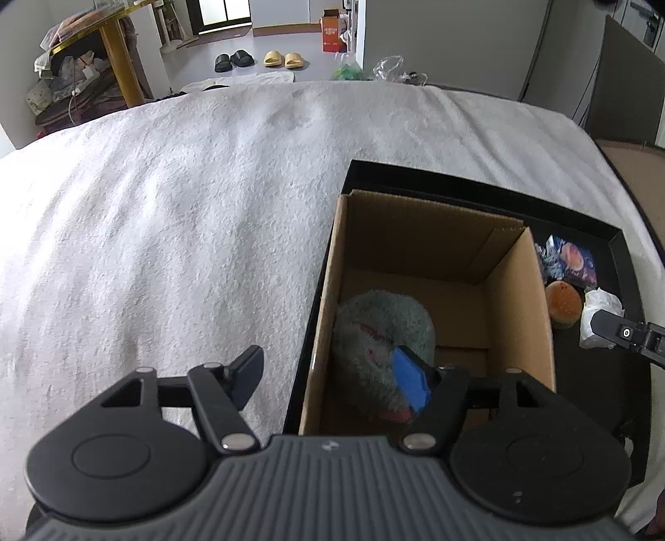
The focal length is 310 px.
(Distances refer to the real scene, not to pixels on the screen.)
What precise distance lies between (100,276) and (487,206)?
458 mm

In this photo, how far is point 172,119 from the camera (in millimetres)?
454

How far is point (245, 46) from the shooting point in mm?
1717

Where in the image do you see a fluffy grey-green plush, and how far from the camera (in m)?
[382,333], 0.187 m

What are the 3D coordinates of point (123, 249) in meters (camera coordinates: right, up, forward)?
(-0.244, 0.032, 0.308)

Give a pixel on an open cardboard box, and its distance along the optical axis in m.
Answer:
[523, 291], 0.186 m

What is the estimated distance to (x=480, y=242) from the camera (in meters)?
0.215

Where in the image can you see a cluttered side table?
(83, 75)

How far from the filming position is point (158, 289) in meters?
0.278

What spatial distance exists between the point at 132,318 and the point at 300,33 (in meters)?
2.427

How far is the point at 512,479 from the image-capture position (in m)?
0.042

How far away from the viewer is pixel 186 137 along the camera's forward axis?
423mm

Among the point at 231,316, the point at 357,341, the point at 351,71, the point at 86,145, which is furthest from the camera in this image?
the point at 351,71

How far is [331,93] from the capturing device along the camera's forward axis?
0.468 meters

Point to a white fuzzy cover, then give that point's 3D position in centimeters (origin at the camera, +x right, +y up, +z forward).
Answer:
[166, 229], at (-18.7, 5.3, 31.8)

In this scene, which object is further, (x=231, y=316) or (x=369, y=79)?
(x=369, y=79)

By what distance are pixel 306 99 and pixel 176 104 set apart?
261 mm

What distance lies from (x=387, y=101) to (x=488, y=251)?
0.361 m

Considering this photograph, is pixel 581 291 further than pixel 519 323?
Yes

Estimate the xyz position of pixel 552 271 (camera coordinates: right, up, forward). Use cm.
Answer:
(23.2, 0.5, 25.8)

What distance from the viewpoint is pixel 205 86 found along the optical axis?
51.75 inches
